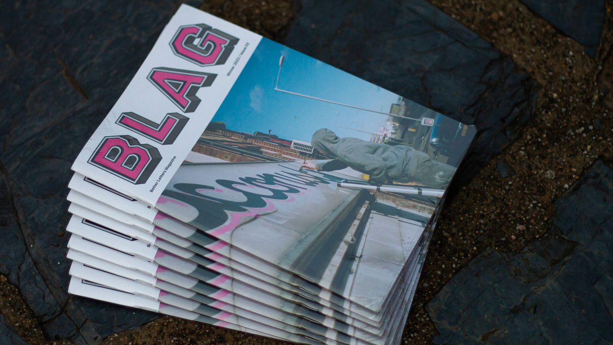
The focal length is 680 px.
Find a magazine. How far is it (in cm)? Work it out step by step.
Position in the image: (261, 192)
Edge pixels: (79, 157), (432, 226)
Span in pixels = sqrt((432 - 79)^2 + (226 - 157)^2) = 360 px
Real span ≈ 25.0 cm
Distance = focal length * real span / span in pixels = 680 * 25.0 / 360 = 47.2 cm
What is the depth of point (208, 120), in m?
0.49
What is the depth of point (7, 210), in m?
0.51
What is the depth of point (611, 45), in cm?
54.3
